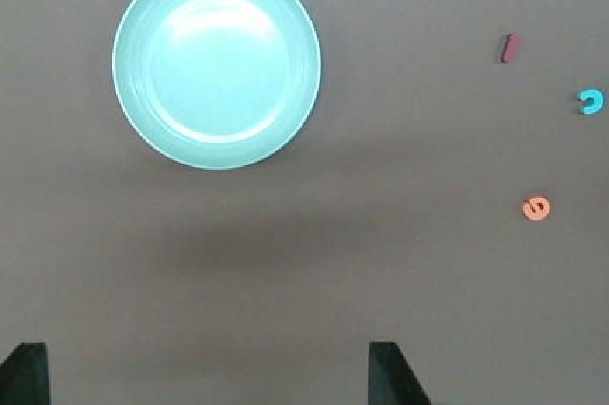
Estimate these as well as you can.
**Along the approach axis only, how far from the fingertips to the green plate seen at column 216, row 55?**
Around 379 mm

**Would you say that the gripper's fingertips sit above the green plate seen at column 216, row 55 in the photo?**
No

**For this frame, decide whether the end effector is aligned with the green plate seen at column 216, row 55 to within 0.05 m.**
No

